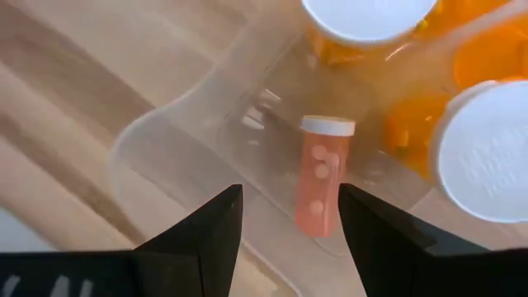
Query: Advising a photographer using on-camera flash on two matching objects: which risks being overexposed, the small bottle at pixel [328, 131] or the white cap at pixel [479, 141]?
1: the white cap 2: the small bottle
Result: 1
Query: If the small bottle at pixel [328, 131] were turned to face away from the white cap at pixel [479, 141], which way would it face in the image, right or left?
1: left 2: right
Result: 1
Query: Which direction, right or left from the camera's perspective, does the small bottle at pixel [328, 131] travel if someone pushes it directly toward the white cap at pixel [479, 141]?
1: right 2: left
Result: 1
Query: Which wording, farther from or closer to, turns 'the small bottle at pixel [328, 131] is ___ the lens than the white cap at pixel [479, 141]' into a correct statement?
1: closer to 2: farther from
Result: 2
